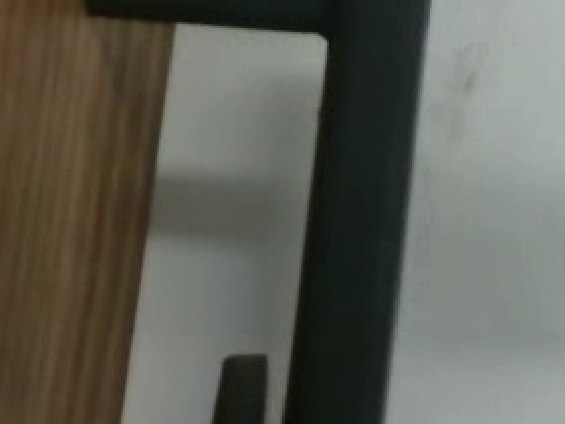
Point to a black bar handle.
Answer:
(366, 154)

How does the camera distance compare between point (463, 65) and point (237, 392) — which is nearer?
point (237, 392)

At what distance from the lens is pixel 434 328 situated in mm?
252

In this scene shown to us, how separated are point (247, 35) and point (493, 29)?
5.4 cm

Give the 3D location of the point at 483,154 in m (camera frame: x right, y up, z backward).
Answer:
(0.042, 0.012, -0.255)

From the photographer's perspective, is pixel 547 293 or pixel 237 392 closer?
pixel 237 392

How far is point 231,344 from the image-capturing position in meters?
0.261

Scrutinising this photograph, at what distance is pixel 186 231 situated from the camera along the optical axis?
26.6 cm

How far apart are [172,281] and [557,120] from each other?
89mm

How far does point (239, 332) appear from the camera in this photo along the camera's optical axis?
261mm

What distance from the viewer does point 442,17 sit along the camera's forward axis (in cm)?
26.1

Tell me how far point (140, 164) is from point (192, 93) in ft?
0.081

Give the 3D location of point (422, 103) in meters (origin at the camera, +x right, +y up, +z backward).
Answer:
(0.030, 0.023, -0.259)

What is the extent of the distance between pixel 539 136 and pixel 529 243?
23 millimetres

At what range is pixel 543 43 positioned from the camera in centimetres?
25.6

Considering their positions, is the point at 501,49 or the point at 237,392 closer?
the point at 237,392

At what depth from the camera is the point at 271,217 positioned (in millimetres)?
263

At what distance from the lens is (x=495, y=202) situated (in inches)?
9.98
